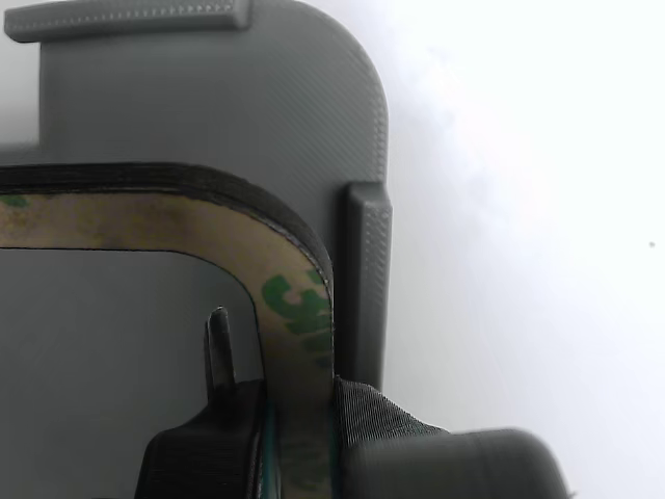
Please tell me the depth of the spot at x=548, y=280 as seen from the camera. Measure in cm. ~23 centimeters
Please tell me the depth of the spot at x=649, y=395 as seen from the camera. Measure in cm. ~24 centimeters
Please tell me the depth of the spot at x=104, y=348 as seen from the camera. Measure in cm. ~17 centimeters
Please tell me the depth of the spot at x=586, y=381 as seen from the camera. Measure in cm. ~24 centimeters
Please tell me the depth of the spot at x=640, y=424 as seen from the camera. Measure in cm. ~25 centimeters
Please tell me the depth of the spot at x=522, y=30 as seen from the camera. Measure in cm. ~20 centimeters
